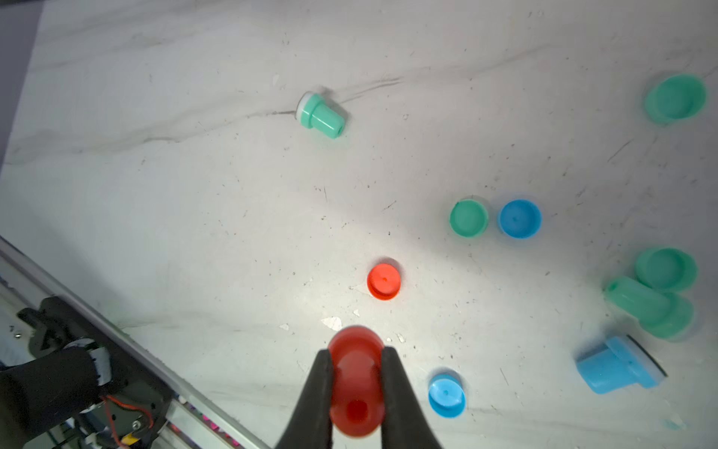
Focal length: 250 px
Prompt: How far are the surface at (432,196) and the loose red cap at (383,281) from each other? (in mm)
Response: About 74 mm.

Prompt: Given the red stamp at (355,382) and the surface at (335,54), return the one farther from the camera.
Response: The surface at (335,54).

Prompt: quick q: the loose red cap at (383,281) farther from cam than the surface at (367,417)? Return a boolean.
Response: True

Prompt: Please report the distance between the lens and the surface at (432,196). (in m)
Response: About 0.20 m.

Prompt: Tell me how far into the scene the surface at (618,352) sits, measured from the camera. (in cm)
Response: About 15 cm.

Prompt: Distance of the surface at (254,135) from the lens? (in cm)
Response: About 23 cm.

